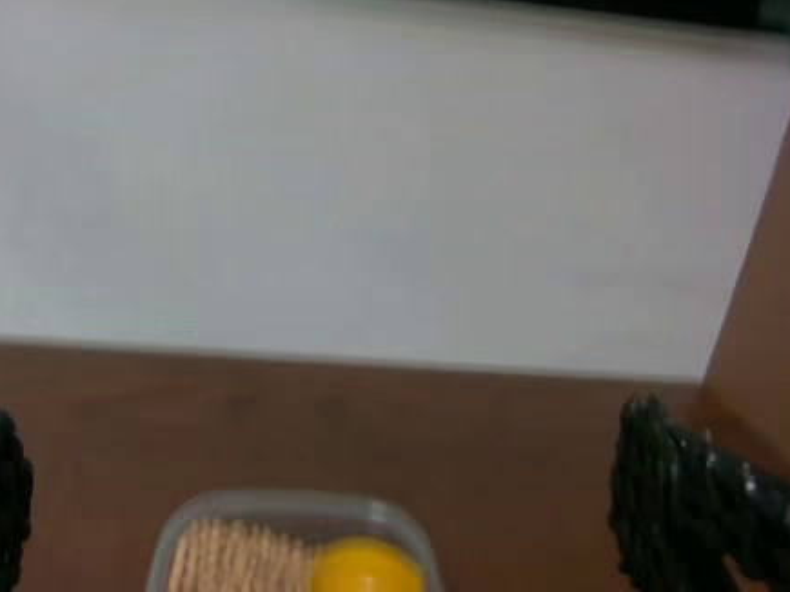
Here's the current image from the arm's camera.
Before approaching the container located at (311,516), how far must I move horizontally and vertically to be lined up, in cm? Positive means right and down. (+0.1, +23.0)
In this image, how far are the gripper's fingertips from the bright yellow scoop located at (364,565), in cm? 29.1
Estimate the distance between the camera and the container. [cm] 37.2
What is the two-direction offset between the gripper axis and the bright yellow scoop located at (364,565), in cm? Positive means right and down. (+3.2, +23.5)
